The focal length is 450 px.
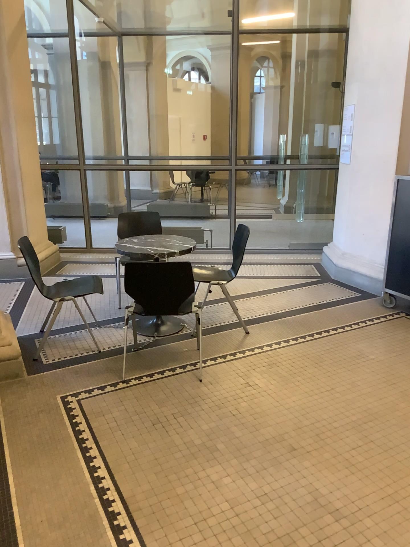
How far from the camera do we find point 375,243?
4566 millimetres

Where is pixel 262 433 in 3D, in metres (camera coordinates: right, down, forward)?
(0.31, 0.88, 2.41)

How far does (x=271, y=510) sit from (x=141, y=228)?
9.88 ft

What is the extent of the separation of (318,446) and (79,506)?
3.87 feet

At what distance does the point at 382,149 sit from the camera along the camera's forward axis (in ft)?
14.3

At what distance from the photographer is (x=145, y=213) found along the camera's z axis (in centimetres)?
453

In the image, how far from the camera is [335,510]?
6.31ft

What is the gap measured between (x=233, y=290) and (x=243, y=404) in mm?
1994

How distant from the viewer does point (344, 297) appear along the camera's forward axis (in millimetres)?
4418

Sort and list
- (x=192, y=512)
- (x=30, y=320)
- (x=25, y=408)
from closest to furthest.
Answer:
(x=192, y=512) < (x=25, y=408) < (x=30, y=320)

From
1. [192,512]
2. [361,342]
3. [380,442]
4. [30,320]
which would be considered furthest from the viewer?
[30,320]

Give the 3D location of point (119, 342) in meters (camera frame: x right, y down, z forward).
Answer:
(-0.65, 0.57, 3.49)

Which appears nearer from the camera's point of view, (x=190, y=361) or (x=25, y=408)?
(x=25, y=408)

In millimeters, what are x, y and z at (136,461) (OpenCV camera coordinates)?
(-328, 944, 2211)

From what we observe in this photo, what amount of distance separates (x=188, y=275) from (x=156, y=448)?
1031 mm

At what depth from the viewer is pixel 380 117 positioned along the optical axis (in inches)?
169

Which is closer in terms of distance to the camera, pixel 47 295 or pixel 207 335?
pixel 47 295

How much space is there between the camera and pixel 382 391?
2.79 meters

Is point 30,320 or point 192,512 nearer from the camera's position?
point 192,512

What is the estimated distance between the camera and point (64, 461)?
2209 mm

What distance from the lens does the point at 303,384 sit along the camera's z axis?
2889 mm

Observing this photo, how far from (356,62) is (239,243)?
2.22 meters

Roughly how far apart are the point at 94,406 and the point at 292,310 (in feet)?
6.82
